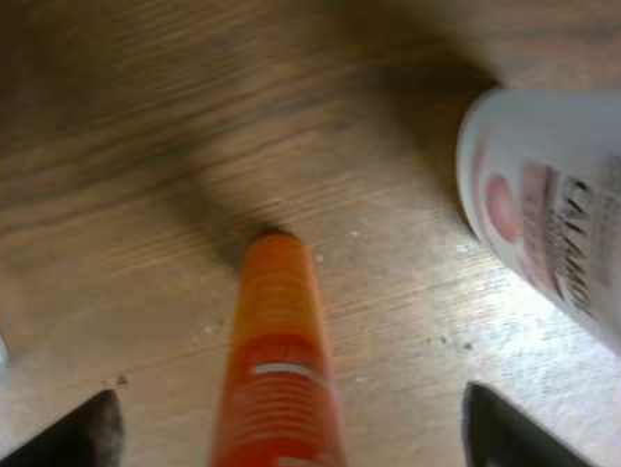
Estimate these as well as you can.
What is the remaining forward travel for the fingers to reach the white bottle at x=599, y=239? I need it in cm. Roughly 1.2cm.
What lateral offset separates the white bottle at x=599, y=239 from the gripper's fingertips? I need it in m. Right 0.066m.
